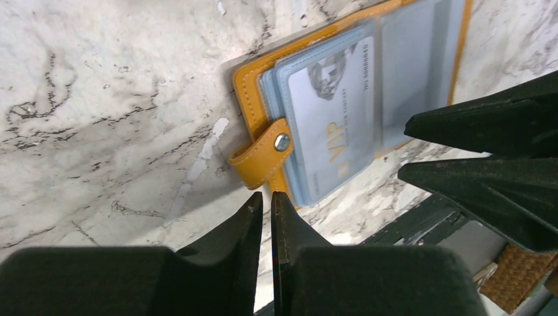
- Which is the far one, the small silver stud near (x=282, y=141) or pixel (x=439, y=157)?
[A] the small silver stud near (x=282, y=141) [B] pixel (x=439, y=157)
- B
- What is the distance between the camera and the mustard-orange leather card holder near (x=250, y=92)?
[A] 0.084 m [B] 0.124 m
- B
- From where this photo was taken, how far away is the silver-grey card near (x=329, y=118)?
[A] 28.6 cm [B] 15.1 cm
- B
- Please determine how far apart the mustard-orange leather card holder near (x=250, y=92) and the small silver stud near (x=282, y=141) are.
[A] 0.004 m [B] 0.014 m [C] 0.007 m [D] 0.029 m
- D
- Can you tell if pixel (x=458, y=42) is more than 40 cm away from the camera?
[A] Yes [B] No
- B
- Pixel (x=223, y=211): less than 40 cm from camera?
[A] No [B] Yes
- B
